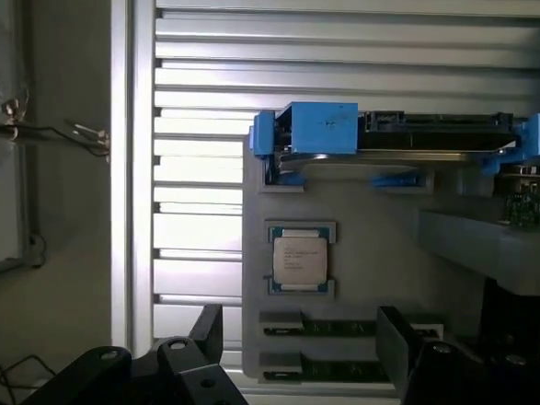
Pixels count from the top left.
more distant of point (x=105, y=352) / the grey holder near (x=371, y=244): The grey holder near (x=371, y=244).
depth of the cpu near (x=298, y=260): 28.7 cm.
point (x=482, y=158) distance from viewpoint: 16.2 cm.
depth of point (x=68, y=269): 115.1 cm.
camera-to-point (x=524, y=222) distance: 25.1 cm.
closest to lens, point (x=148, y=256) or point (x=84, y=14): Point (x=148, y=256).
